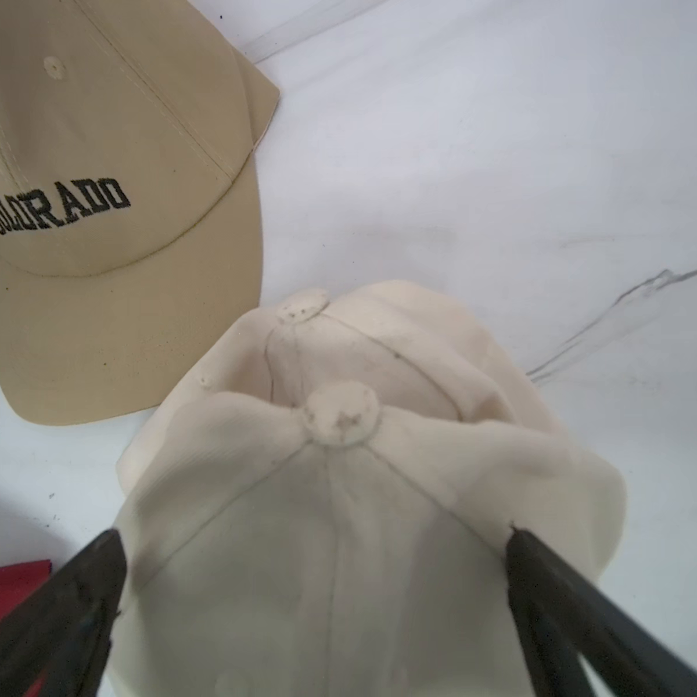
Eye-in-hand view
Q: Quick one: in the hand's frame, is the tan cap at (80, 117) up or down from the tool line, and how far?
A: 9.1cm up
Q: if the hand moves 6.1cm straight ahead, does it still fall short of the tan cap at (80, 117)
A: yes
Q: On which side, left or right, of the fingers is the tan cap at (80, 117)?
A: left
